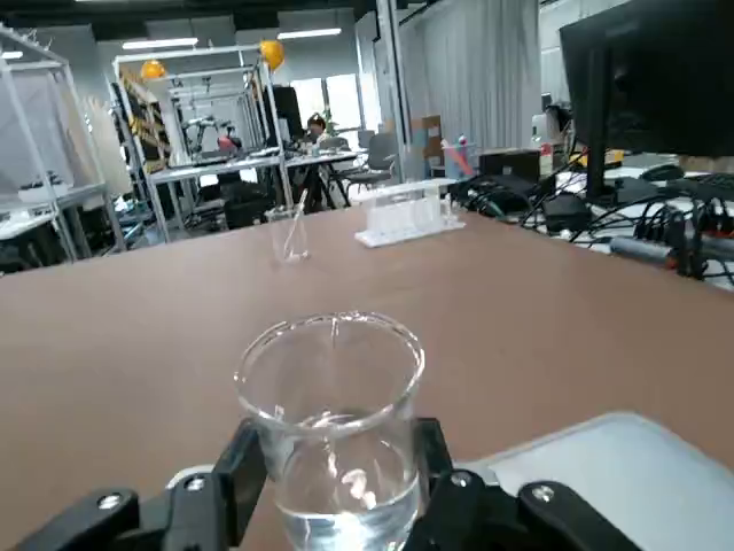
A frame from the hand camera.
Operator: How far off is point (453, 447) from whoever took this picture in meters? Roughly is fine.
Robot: 0.33 m.
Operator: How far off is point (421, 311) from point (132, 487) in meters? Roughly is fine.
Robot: 0.36 m.
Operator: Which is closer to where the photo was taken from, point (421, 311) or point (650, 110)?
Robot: Point (421, 311).
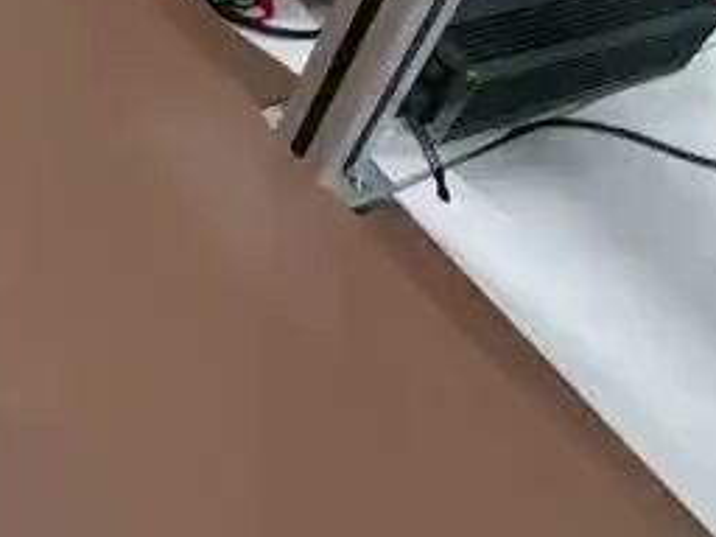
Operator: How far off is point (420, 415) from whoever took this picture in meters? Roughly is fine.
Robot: 0.50 m.
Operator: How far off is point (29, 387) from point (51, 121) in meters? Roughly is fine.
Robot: 0.15 m.
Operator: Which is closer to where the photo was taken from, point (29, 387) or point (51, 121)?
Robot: Point (29, 387).
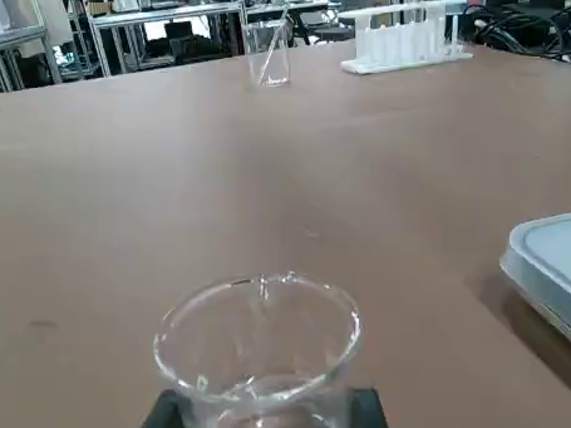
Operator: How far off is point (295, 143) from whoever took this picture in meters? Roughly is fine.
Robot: 0.53 m.
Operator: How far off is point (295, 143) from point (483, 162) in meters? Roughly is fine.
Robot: 0.20 m.
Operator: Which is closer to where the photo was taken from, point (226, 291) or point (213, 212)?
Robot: Point (226, 291).
